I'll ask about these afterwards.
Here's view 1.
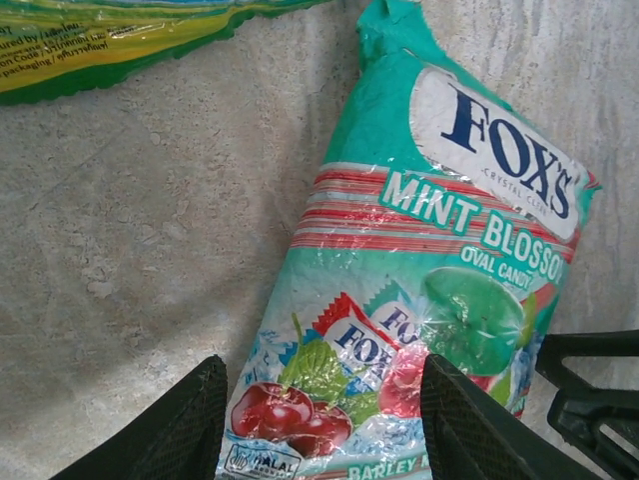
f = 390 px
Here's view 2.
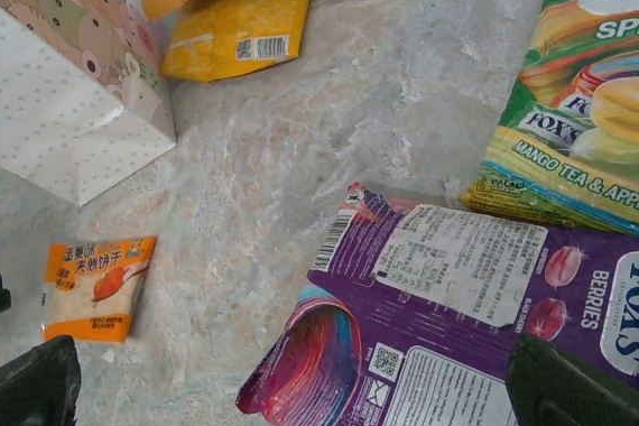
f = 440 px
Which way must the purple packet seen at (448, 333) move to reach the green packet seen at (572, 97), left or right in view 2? Right
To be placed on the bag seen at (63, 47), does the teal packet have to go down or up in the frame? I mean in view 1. Up
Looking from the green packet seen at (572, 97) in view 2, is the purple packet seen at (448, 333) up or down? Down
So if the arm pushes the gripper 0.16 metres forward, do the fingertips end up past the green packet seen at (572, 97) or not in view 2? Yes
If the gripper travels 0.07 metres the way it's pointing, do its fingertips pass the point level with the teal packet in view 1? Yes
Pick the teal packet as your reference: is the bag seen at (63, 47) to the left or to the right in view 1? Left
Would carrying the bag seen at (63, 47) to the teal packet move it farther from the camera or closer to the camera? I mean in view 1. Farther
